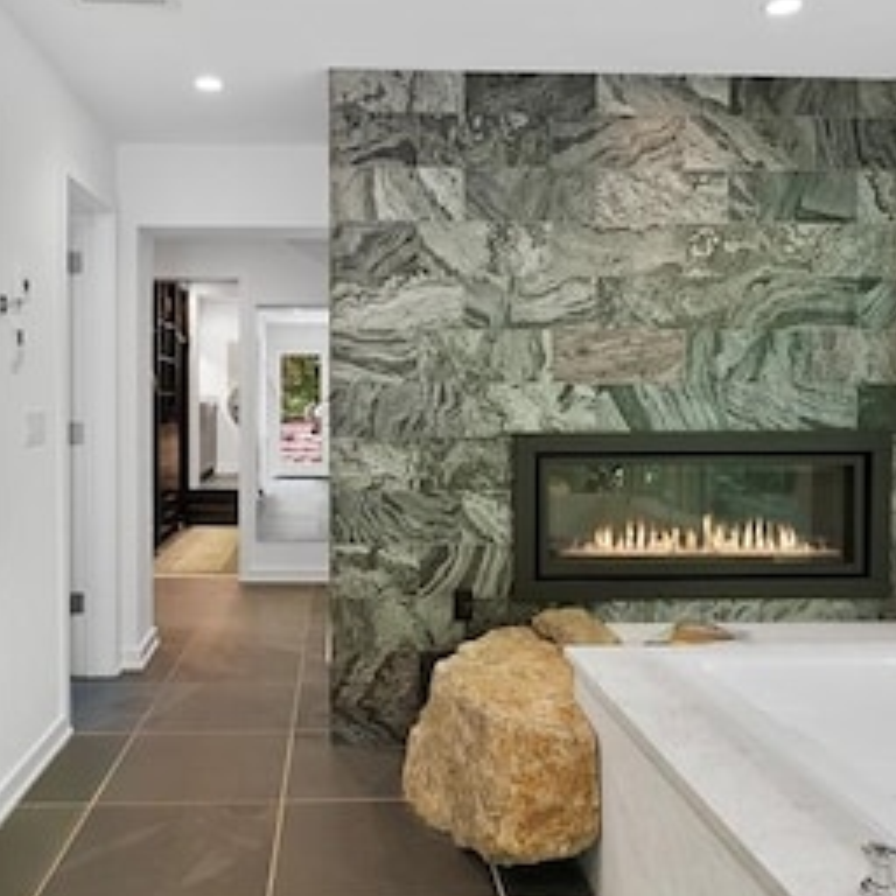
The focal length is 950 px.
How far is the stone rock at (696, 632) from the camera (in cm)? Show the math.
Edges: (667, 634), (736, 634)
True size ≈ 23.5 cm
Size in the image = 736 − 667 = 69 px
Depth = focal length × true size / size in the image = 950 × 23.5 / 69 = 323.6 cm
